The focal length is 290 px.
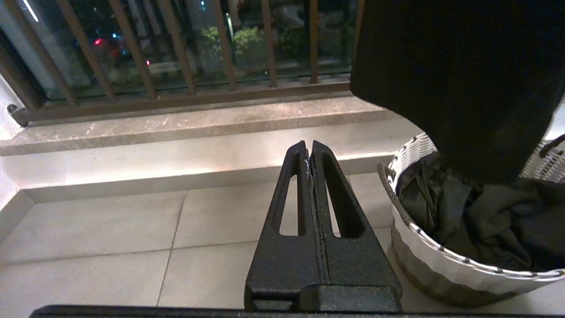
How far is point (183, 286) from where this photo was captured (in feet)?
2.516

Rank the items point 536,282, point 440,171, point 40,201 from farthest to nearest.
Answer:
point 40,201 > point 440,171 > point 536,282

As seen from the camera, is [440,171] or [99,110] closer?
[440,171]

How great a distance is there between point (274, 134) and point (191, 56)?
332 mm

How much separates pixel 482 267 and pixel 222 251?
2.078ft

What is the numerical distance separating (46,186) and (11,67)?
390 mm

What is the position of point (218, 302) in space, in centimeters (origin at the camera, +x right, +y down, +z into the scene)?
(-17.4, 36.4, 73.3)

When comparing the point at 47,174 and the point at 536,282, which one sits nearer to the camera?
the point at 536,282

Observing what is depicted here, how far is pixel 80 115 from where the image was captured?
0.881 m

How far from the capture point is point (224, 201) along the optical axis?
969 millimetres

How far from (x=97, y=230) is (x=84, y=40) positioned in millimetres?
568

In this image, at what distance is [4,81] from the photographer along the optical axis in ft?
2.703

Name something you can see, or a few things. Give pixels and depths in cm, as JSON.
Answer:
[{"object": "laundry basket", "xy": [411, 155], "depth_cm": 65.0}]

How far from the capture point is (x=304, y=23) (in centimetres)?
80.0

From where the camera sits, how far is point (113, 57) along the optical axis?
0.815m

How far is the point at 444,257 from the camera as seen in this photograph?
0.469 m

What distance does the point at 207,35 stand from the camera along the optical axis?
80.2 centimetres

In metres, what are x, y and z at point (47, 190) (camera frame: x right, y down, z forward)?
(-0.824, 0.107, 0.981)
